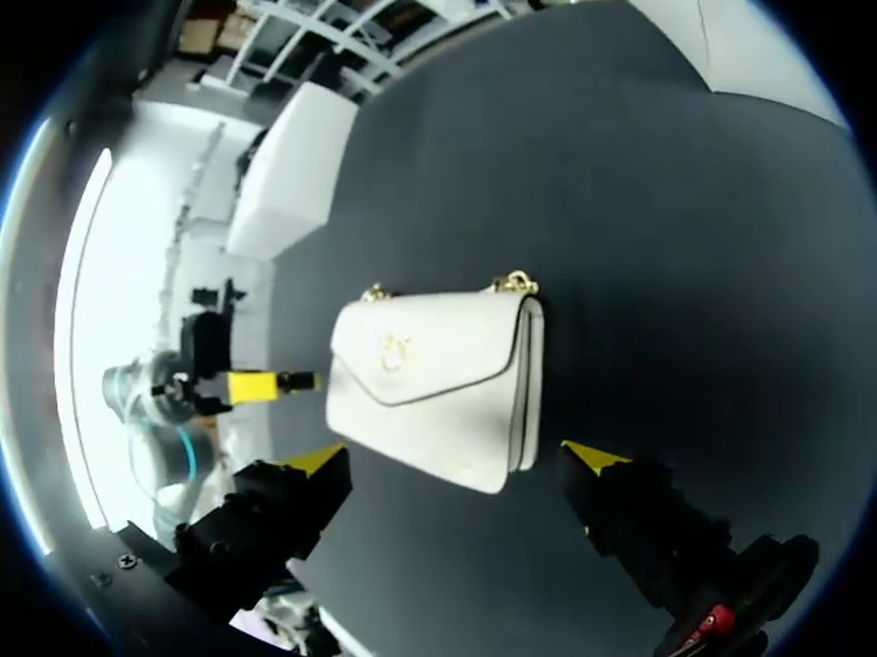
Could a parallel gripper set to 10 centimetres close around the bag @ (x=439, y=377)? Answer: No.
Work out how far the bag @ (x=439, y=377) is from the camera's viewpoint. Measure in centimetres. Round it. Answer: 20
